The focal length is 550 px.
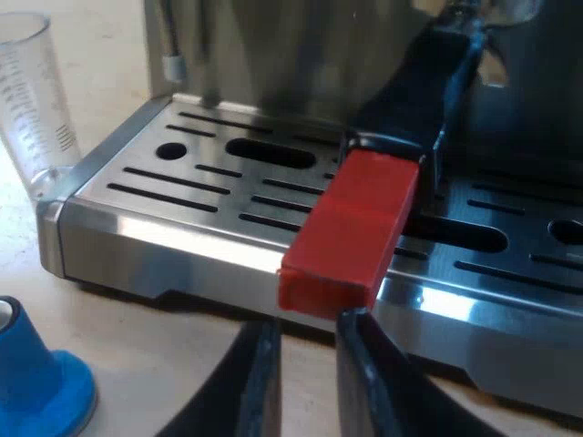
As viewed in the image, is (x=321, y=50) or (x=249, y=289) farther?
(x=321, y=50)

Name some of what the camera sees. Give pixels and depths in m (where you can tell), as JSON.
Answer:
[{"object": "drip tray", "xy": [182, 196], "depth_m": 0.300}, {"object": "clear measuring glass", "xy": [32, 101]}, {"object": "blue tamper", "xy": [36, 382], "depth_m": 0.244}]

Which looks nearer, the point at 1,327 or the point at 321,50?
the point at 1,327

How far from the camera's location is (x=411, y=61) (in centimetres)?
18.3

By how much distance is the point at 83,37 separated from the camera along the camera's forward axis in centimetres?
58.6

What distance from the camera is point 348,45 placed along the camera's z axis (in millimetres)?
313

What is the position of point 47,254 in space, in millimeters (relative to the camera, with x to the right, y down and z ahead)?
(-138, 14, 307)

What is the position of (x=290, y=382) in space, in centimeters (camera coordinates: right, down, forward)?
(-0.5, 7.7, 27.9)

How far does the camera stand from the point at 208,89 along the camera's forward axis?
14.34 inches

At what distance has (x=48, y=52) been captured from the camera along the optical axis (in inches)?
13.13

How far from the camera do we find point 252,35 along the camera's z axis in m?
0.329

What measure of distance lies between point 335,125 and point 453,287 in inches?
5.55

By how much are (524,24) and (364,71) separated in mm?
86

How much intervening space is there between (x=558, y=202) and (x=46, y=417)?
0.882 ft

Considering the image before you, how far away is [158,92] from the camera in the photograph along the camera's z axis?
38.2 cm

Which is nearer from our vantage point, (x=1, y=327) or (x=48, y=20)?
(x=1, y=327)

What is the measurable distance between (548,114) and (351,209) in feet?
0.694

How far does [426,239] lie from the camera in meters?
0.284
